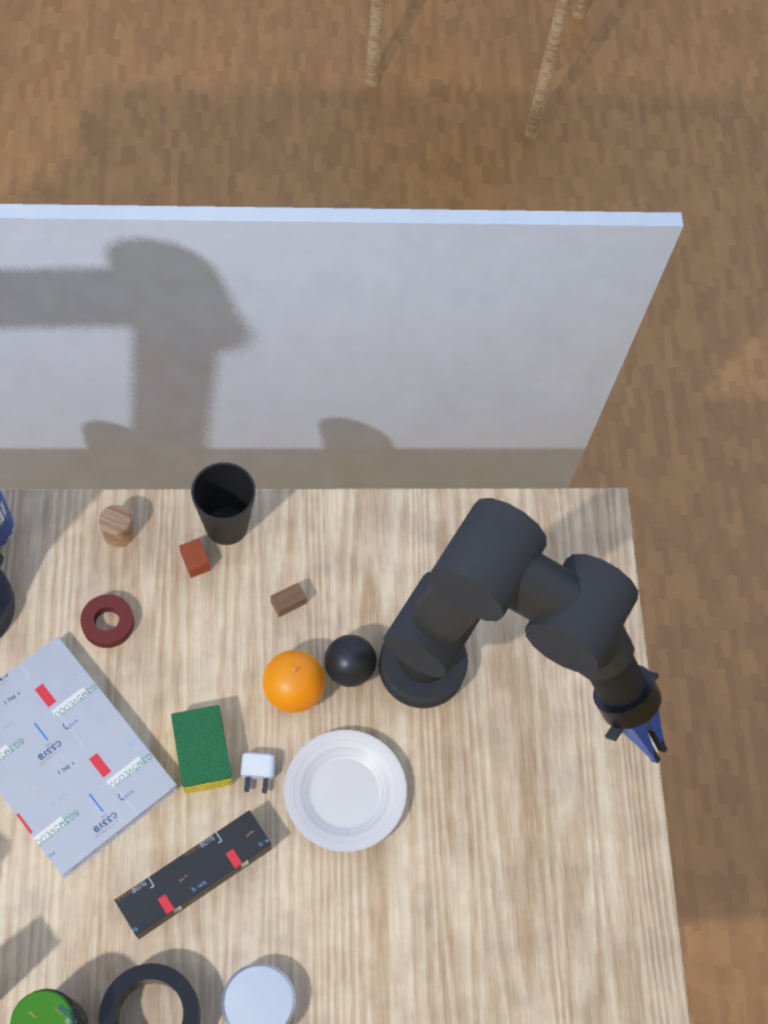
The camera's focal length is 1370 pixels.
**Where along the depth axis is the sponge seen at (201, 749), counting from the camera? Tell me briefly.**
1.67 m or so.

**Relative to the box seen at (193, 874), how far back does pixel (376, 205) sit? Tell me briefly.**
Close to 1.35 m.

**From where this photo was taken, how far away is the block seen at (195, 558)? Tell me briefly.**
Its depth is about 1.78 m.

